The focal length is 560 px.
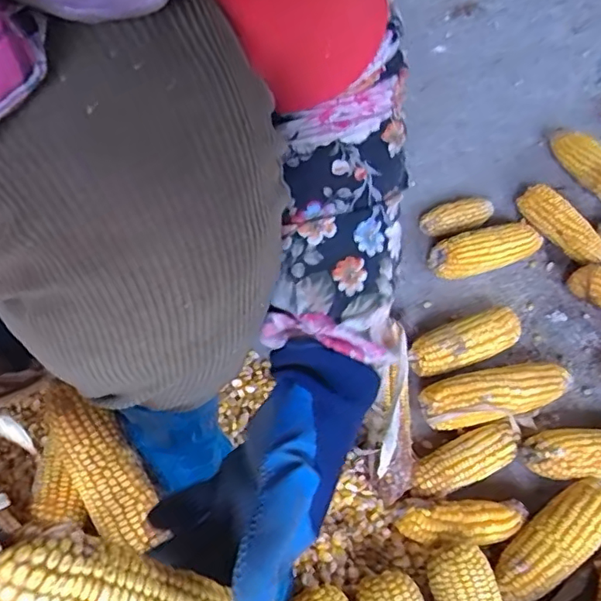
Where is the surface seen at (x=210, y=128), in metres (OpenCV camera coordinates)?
(-0.029, -0.056, 0.185)

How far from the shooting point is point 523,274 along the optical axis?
0.776 m

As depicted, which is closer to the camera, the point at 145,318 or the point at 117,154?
the point at 117,154

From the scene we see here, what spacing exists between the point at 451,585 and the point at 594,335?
1.322 feet

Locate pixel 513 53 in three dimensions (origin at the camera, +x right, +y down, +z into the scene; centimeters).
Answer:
(38.9, -45.0, 104.0)

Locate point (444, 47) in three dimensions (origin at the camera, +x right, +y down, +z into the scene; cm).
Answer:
(28.3, -49.4, 111.5)

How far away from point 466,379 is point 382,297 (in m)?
0.309

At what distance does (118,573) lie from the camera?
0.256 m

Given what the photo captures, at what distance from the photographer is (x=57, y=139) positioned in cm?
16.7

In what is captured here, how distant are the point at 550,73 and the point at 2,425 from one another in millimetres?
966

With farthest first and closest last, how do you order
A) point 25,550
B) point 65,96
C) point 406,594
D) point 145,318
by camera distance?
point 406,594 → point 25,550 → point 145,318 → point 65,96

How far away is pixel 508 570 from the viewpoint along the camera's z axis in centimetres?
51.1

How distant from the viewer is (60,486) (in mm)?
467

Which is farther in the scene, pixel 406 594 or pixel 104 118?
pixel 406 594

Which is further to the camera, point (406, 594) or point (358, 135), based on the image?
point (406, 594)

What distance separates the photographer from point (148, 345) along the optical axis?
0.246m

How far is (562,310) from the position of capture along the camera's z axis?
2.421 ft

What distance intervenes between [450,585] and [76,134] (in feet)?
1.548

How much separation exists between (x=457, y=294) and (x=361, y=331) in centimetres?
47.3

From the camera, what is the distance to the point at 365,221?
33.7 cm

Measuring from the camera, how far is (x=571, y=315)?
739 mm

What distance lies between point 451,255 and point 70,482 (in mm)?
515

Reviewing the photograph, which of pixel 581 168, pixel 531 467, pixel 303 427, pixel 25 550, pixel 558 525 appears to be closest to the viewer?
pixel 25 550
